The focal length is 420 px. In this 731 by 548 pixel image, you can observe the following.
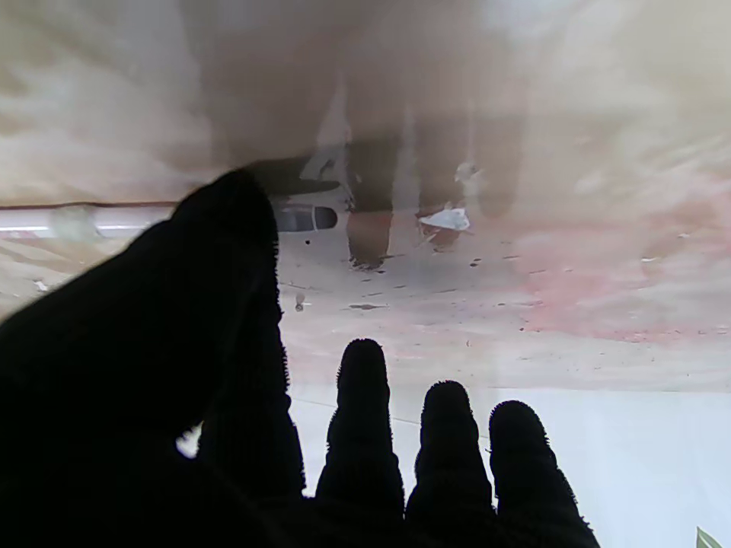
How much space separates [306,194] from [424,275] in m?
0.072

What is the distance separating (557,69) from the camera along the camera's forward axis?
7.0cm

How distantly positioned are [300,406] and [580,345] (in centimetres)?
38.3

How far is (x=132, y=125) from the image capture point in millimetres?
82

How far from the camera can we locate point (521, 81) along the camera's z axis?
0.072 meters

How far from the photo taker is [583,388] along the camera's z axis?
18.83 inches

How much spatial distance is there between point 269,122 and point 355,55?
0.023 metres

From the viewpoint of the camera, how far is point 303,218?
0.389 feet

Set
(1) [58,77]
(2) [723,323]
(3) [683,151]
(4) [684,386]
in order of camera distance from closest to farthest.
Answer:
(1) [58,77]
(3) [683,151]
(2) [723,323]
(4) [684,386]

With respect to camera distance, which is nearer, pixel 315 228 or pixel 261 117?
pixel 261 117

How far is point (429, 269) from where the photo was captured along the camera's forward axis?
0.513 ft

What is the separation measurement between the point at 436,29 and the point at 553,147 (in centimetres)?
4.0

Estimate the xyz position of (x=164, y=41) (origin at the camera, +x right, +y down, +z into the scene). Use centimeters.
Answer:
(-3.1, -3.6, 6.4)

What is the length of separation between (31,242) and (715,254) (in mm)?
227

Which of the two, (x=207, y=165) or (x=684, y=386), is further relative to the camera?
(x=684, y=386)

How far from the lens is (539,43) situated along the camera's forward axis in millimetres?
65

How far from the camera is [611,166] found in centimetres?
9.5

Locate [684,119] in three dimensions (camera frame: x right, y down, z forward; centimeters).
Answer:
(6.0, -2.9, 8.1)

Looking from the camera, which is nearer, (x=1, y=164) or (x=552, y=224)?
(x=1, y=164)

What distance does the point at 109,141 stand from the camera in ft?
0.284

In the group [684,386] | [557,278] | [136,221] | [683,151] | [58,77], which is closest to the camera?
[58,77]

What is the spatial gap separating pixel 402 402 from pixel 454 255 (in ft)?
1.420

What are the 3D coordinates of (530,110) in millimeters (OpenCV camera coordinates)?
(30, -30, 79)
